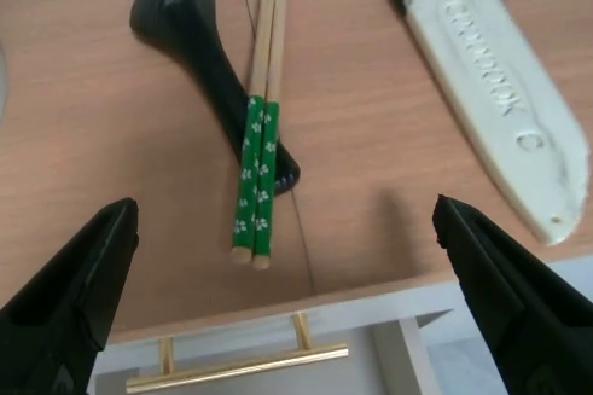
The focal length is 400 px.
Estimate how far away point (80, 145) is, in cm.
20.0
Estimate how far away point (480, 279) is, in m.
0.10
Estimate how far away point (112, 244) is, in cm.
10.3
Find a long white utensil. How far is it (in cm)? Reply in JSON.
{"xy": [503, 109], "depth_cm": 17.5}
